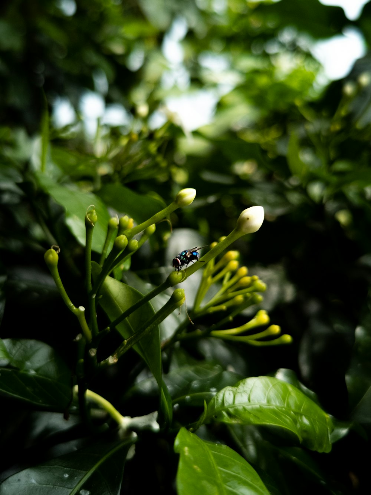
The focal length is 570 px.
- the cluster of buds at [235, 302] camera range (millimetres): 127
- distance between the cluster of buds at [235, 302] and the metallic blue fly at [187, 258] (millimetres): 18
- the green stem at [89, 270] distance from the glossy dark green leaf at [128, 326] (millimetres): 15
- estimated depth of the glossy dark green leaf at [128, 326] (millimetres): 107
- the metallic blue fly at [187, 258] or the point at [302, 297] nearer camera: metallic blue fly at [187, 258]
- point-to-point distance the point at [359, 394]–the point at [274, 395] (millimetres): 28
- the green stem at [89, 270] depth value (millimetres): 99
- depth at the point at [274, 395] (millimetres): 106
